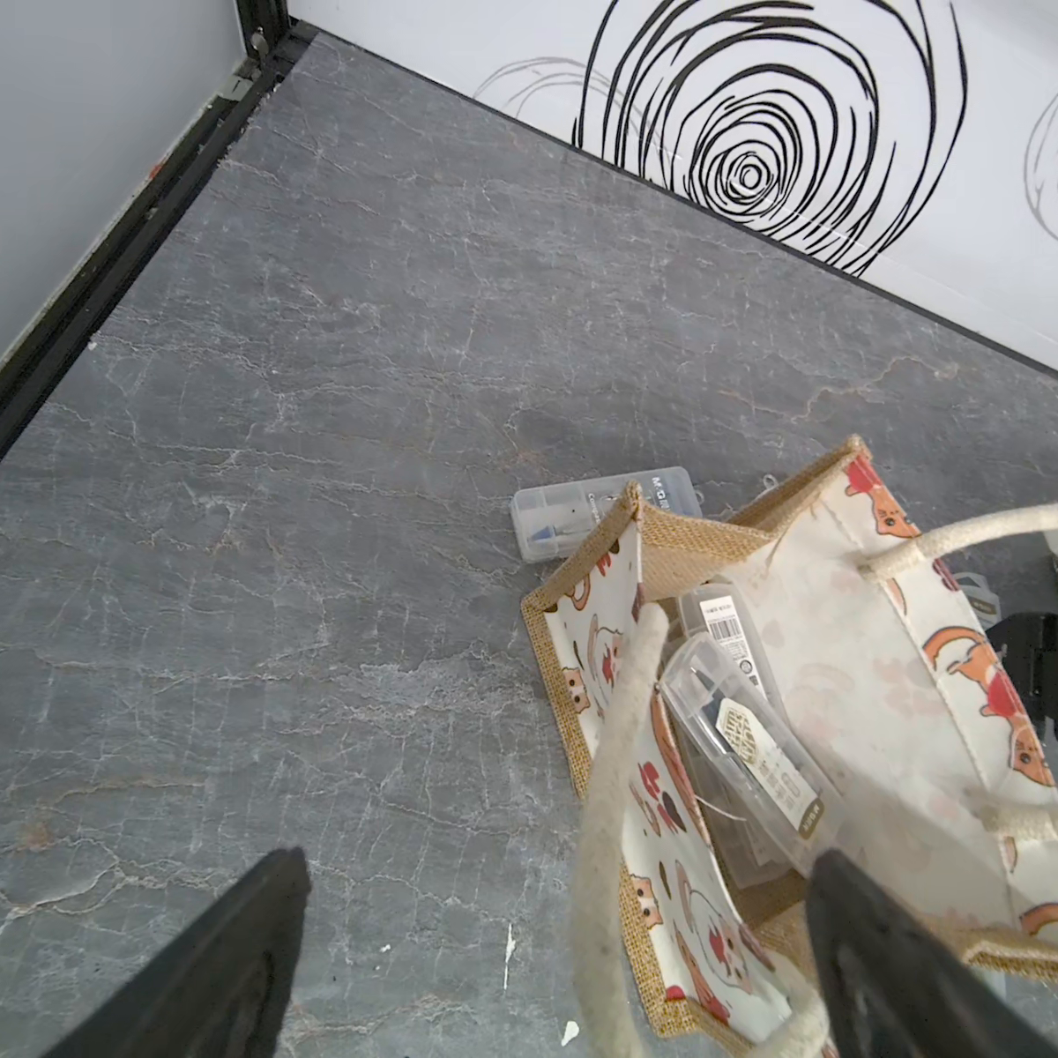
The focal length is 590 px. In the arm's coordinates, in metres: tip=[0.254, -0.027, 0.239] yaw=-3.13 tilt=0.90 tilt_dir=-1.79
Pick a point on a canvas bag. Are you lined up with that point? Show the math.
Canvas bag: at (906, 714)
Going straight down, the gripper lands at: (433, 824)
Gap right in the image ≈ 0.213 m
Gap up in the image ≈ 0.045 m
Image right, in the arm's axes = (cos(yaw), sin(yaw)) = (cos(-3.13), sin(-3.13)) = (-1.000, -0.012)
Image up, in the arm's axes = (-sin(yaw), cos(yaw)) = (0.012, -1.000)
Move = gap right × image right + gap up × image up = 0.213 × (-1.000, -0.012) + 0.045 × (0.012, -1.000) = (-0.212, -0.048) m
New position = tip + move = (0.254, -0.027) + (-0.212, -0.048) = (0.042, -0.075) m
Length of the move = √((-0.212)² + (-0.048)²) = 0.217 m
Lined up (within 0.02 m)? 0.217 ≥ 0.02, so no
